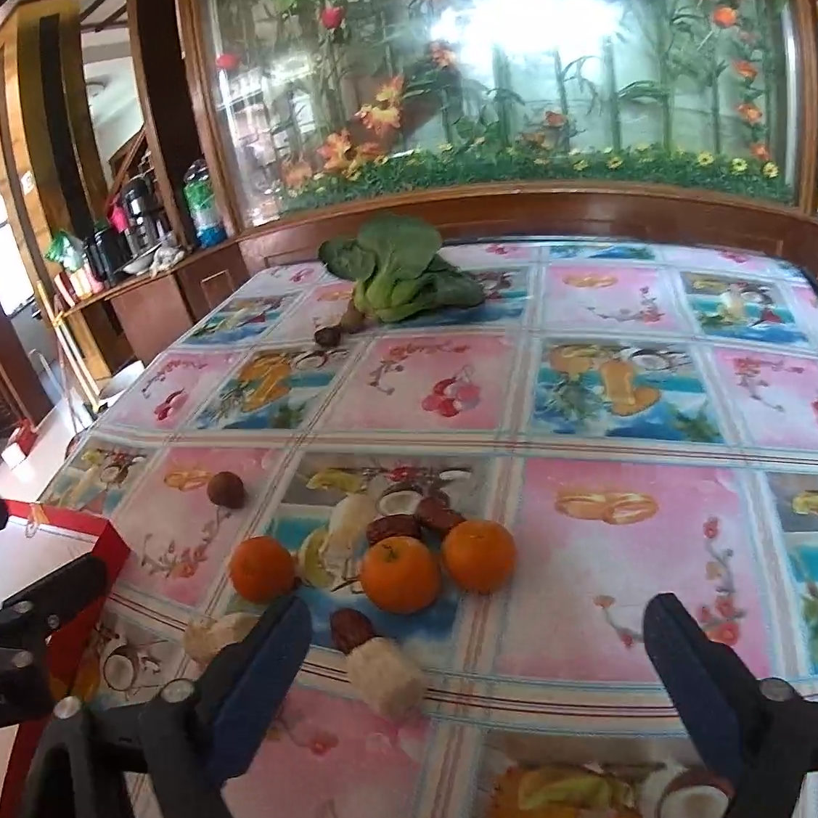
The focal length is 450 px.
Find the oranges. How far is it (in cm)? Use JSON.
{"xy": [401, 573], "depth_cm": 18.0}
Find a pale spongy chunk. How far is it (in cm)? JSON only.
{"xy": [387, 676], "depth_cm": 15.2}
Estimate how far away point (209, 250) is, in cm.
114.2
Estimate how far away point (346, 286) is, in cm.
49.9
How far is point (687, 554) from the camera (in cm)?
19.9
